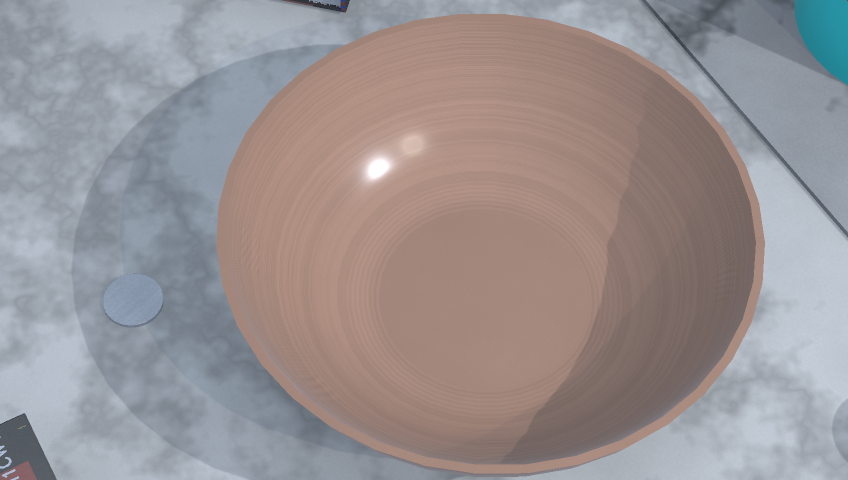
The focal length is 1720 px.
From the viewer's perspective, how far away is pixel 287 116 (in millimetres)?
606

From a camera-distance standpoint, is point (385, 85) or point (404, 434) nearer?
point (404, 434)

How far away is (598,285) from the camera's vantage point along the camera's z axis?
0.617 m

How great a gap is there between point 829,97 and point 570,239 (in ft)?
0.408

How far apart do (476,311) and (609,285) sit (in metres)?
0.049

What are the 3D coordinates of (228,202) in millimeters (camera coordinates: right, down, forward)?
(-66, -13, 577)

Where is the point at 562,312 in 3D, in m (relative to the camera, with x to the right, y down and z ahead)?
(0.049, 0.026, 0.611)

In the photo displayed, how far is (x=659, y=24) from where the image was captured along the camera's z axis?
0.689m

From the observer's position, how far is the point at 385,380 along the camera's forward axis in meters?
0.594

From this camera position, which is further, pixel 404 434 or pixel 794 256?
pixel 794 256

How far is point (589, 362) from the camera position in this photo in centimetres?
60.0

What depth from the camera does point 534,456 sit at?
55.7 centimetres

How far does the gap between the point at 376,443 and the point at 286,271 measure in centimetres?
9.3

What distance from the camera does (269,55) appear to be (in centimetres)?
67.7

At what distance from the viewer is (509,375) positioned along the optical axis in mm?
597

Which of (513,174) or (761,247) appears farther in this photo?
(513,174)

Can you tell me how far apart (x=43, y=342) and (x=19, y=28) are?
0.145 metres
